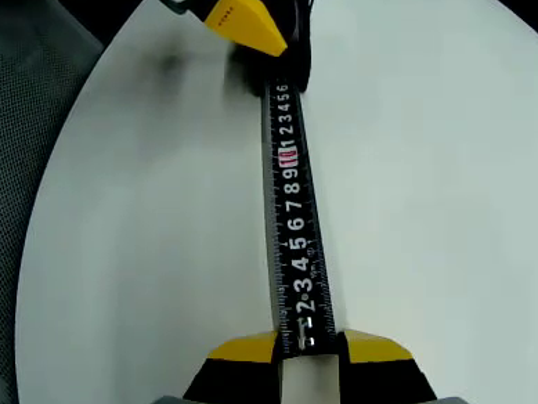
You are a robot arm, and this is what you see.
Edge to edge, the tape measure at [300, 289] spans 24 millimeters.
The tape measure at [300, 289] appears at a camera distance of 123 millimeters.
